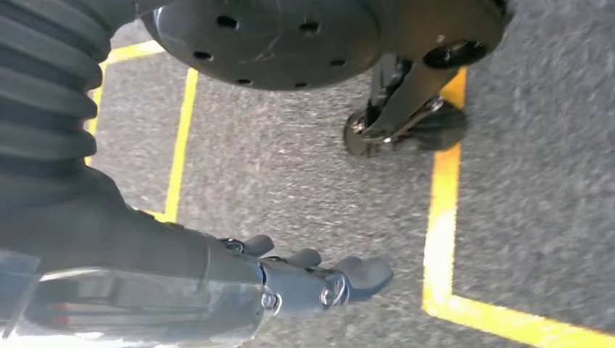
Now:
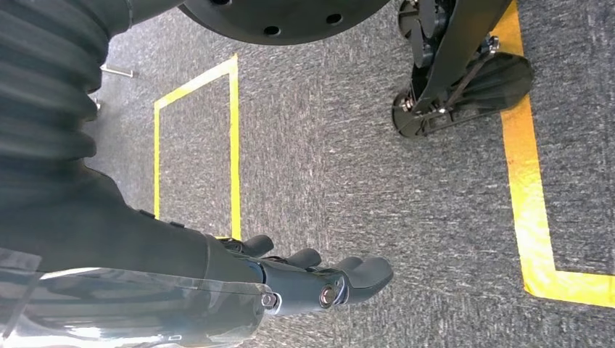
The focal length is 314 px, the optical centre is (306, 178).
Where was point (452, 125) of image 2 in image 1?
[394, 153]
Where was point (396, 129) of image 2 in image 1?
[345, 145]
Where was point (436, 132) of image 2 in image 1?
[379, 156]
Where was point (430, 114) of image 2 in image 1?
[377, 140]
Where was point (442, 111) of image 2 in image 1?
[387, 140]
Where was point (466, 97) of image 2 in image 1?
[410, 132]
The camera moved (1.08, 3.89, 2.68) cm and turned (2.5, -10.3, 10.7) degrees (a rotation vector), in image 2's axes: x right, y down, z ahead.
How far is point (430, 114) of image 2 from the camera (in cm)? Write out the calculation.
Match in image 1: (377, 140)
Lens distortion: small
With the camera's turn undone = (377, 140) rotated by (-2.5, 10.3, -10.7) degrees = (431, 133)
Shift in y = 133 - 114 = 19 px
Pixels from centre = 133 - 178 = -45 px
Depth = (focal length × move down - pixels from centre × move ahead) / shift = (314 × 3.89 - (-45) × 2.68) / 19 = (1221.46 - (-120.6)) / 19 = 1342.06 / 19 = 70.6 cm
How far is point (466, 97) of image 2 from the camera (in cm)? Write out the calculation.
Match in image 1: (410, 132)
Lens distortion: small
With the camera's turn undone = (410, 132) rotated by (-2.5, 10.3, -10.7) degrees = (466, 118)
Shift in y = 118 - 97 = 21 px
Pixels from centre = 118 - 178 = -60 px
Depth = (focal length × move down - pixels from centre × move ahead) / shift = (314 × 3.89 - (-60) × 2.68) / 21 = (1221.46 - (-160.8)) / 21 = 1382.26 / 21 = 65.8 cm
